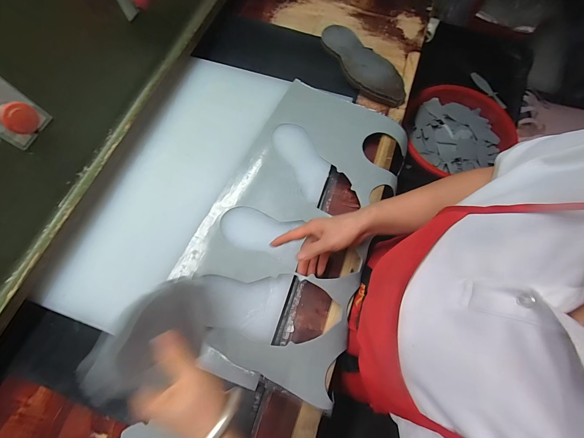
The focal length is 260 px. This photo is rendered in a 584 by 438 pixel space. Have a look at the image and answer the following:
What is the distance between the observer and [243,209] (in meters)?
0.495

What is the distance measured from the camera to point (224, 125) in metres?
0.552

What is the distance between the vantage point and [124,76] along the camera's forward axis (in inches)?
18.58

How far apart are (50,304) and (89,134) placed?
0.296m

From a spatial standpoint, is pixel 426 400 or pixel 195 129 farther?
pixel 195 129

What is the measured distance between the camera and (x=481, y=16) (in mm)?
1378

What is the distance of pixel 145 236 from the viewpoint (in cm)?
52.1

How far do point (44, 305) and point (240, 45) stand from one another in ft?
2.127

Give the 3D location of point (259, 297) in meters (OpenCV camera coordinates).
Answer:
(-0.055, 0.131, 0.438)

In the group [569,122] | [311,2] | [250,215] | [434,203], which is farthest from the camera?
[569,122]

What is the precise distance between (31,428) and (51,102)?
50.3 cm

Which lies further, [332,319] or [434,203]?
[332,319]

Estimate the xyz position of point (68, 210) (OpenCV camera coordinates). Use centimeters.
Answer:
(-37.4, -1.4, 43.9)

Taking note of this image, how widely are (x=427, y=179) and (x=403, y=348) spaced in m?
0.962

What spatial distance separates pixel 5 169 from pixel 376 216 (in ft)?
1.686

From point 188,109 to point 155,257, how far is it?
0.306 meters

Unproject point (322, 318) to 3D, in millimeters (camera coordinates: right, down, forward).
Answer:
(53, 176, 465)

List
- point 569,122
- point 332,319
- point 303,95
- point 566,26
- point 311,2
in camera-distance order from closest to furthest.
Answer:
point 332,319
point 303,95
point 311,2
point 569,122
point 566,26

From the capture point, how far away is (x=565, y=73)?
51.16 inches

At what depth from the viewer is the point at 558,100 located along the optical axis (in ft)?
4.490

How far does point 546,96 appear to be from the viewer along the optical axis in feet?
4.544

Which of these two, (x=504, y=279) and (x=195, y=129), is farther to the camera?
(x=195, y=129)

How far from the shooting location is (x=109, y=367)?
0.196 meters
